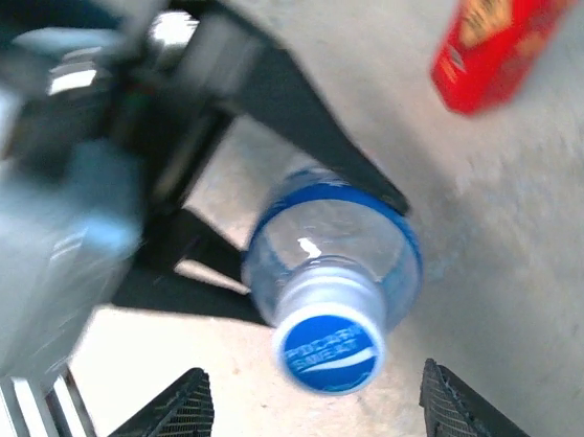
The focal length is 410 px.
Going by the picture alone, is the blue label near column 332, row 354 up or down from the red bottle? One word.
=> Down.
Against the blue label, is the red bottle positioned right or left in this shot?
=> Right.
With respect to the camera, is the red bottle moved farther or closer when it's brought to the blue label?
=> Closer.
